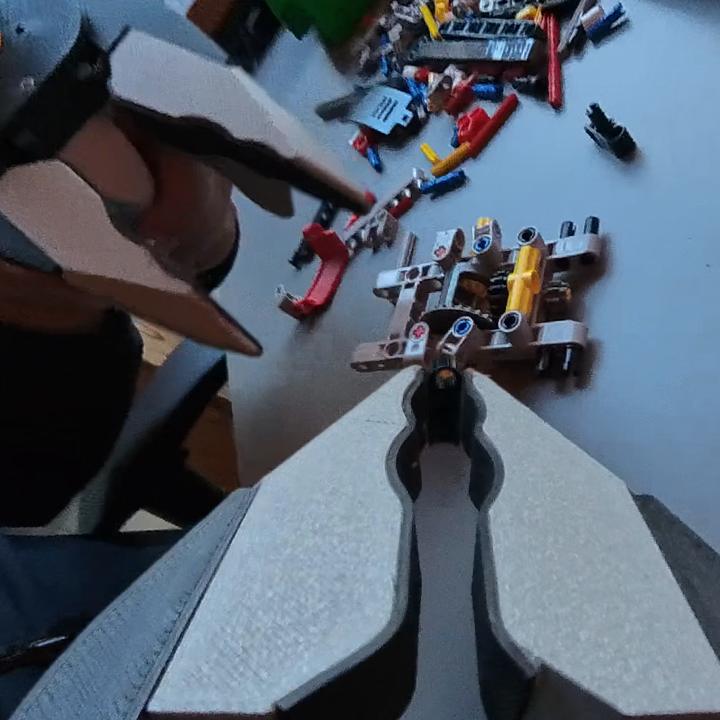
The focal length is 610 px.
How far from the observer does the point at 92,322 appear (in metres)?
0.35

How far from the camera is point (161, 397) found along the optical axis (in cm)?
49.6

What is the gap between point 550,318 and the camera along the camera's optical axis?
19.3 centimetres

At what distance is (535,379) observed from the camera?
0.18 meters

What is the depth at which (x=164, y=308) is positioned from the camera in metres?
0.20

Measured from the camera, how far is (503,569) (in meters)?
0.08

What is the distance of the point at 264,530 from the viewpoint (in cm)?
8.8

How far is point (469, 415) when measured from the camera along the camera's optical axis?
0.12 m

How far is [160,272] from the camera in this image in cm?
19.6

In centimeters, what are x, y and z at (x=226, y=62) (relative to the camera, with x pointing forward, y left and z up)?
(22.0, 4.1, 9.4)
